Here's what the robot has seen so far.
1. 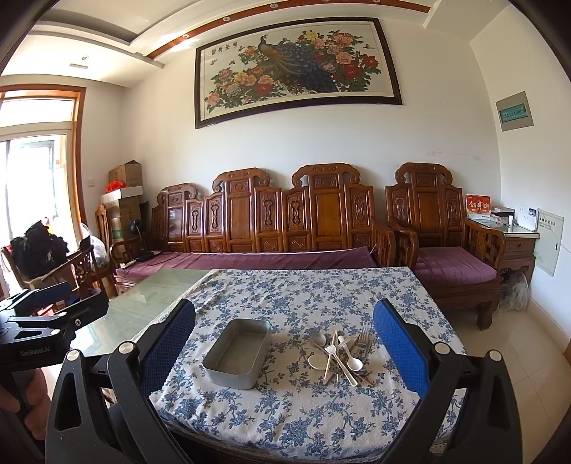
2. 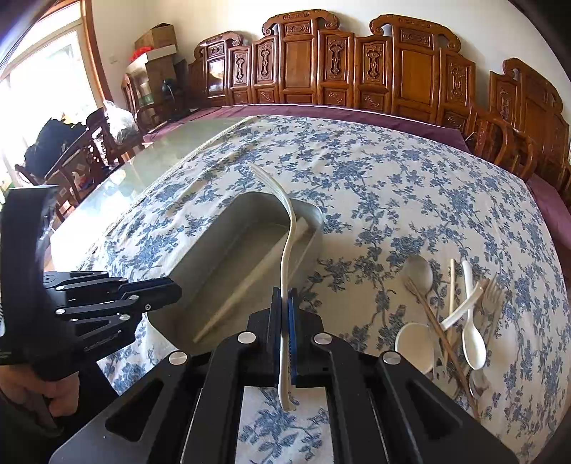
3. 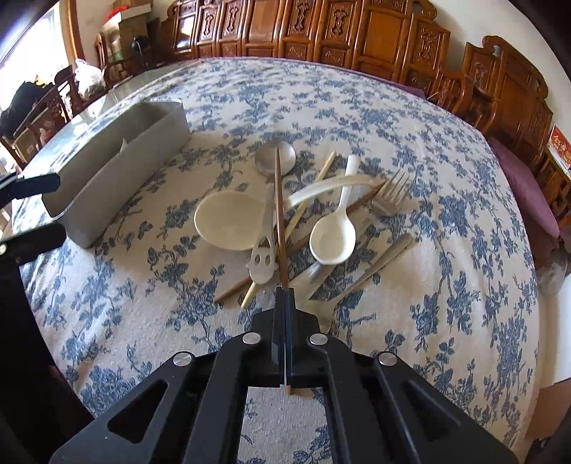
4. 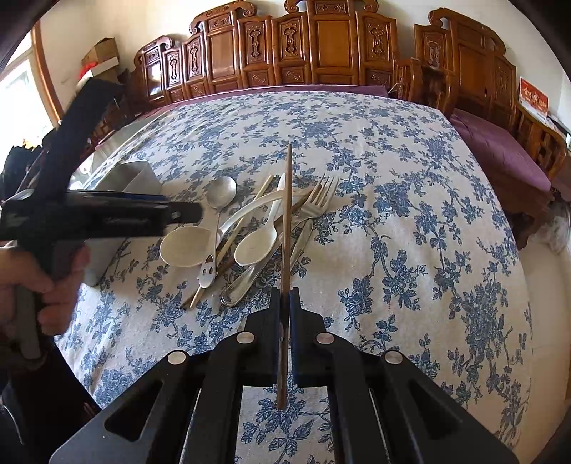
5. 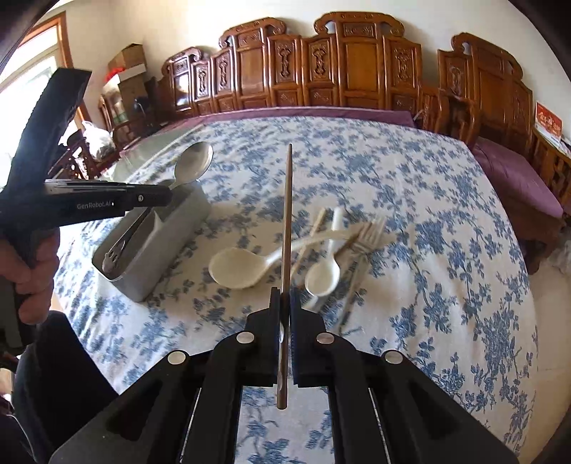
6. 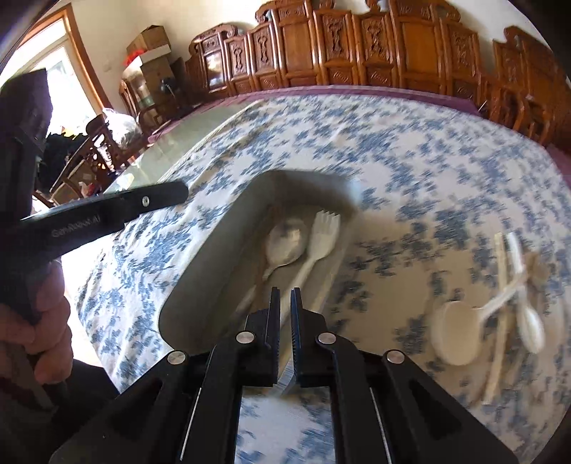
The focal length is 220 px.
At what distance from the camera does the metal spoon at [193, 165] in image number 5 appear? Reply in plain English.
The camera is separated from the metal spoon at [193, 165] in image number 5 by 0.21 meters.
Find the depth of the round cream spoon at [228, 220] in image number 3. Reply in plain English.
The round cream spoon at [228, 220] in image number 3 sits 0.16 meters from the camera.
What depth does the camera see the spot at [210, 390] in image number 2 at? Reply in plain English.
Relative to the camera, the spot at [210, 390] in image number 2 sits at a depth of 0.05 meters.
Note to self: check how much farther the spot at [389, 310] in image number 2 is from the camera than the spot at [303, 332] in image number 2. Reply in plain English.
Taking the spot at [303, 332] in image number 2 as the reference, the spot at [389, 310] in image number 2 is farther away by 0.13 meters.
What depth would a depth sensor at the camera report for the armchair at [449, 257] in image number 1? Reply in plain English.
The depth of the armchair at [449, 257] in image number 1 is 1.14 meters.
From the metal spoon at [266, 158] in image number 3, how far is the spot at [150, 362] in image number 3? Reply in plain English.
The distance from the metal spoon at [266, 158] in image number 3 to the spot at [150, 362] in image number 3 is 0.22 meters.
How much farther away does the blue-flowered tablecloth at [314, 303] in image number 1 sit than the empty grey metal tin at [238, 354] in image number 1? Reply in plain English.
The difference in camera distance, the blue-flowered tablecloth at [314, 303] in image number 1 minus the empty grey metal tin at [238, 354] in image number 1, is 0.22 meters.
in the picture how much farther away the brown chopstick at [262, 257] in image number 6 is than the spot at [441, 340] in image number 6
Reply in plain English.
The brown chopstick at [262, 257] in image number 6 is more remote from the camera than the spot at [441, 340] in image number 6 by 0.11 meters.
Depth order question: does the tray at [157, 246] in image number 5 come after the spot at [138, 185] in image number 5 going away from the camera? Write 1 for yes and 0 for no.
1
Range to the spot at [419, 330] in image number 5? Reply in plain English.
The picture puts the spot at [419, 330] in image number 5 at a depth of 0.18 meters.
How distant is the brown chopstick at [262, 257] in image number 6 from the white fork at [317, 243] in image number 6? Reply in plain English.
The direct distance between the white fork at [317, 243] in image number 6 and the brown chopstick at [262, 257] in image number 6 works out to 0.06 meters.
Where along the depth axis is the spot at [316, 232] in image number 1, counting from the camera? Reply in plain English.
The depth of the spot at [316, 232] in image number 1 is 1.64 meters.
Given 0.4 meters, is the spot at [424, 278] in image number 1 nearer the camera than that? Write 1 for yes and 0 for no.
0
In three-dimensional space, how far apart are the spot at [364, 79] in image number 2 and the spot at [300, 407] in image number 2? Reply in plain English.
Going straight from the spot at [364, 79] in image number 2 to the spot at [300, 407] in image number 2 covers 1.37 meters.
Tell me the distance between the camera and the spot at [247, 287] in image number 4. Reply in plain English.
Relative to the camera, the spot at [247, 287] in image number 4 sits at a depth of 0.19 meters.
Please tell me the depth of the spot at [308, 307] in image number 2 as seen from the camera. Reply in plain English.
The estimated depth of the spot at [308, 307] in image number 2 from the camera is 0.23 meters.
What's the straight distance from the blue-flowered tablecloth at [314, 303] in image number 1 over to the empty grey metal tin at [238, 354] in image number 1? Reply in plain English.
The actual distance between the blue-flowered tablecloth at [314, 303] in image number 1 and the empty grey metal tin at [238, 354] in image number 1 is close to 0.33 meters.
